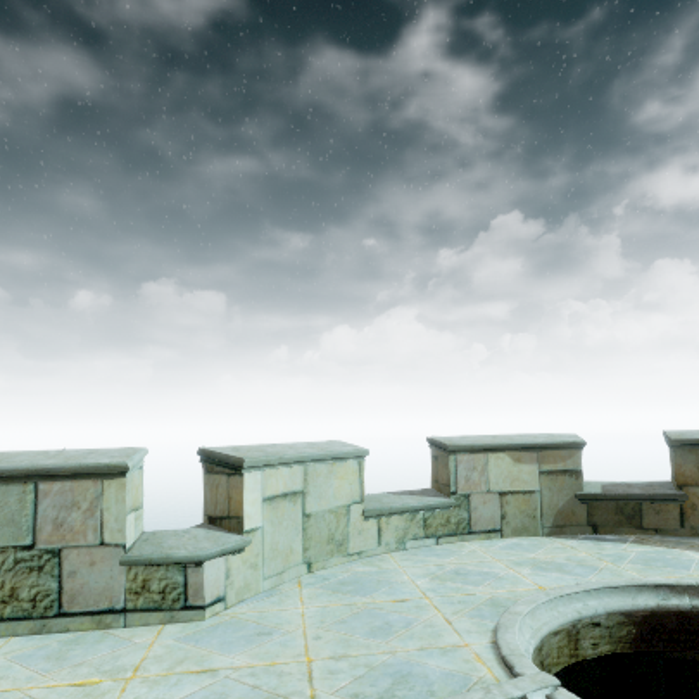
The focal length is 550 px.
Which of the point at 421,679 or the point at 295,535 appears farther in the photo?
the point at 295,535

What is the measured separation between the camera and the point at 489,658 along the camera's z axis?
379 centimetres

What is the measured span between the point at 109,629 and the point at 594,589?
180 inches

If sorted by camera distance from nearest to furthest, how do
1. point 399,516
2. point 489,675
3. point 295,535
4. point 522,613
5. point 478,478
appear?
point 489,675, point 522,613, point 295,535, point 399,516, point 478,478

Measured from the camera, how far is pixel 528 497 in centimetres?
807

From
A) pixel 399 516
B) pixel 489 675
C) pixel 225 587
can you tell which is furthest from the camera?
pixel 399 516

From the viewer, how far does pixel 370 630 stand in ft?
14.6

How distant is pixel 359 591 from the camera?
559cm

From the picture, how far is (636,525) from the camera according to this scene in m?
7.82

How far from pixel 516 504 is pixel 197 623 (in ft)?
16.7

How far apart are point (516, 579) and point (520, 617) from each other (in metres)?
1.41

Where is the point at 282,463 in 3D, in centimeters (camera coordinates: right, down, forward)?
(-74, 133, 616)

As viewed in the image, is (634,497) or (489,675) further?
(634,497)

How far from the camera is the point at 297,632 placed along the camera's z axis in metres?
4.49

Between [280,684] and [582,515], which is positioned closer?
[280,684]

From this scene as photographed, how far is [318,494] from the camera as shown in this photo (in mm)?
6639

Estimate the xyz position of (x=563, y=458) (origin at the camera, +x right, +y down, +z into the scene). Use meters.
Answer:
(3.29, 1.72, 8.14)

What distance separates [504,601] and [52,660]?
3875 millimetres

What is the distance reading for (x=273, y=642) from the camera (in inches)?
169

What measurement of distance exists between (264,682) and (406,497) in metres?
4.44

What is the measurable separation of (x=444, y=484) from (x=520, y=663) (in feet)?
14.8

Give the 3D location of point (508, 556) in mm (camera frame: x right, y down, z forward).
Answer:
(2063, 2727, 6811)

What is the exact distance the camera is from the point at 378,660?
152 inches
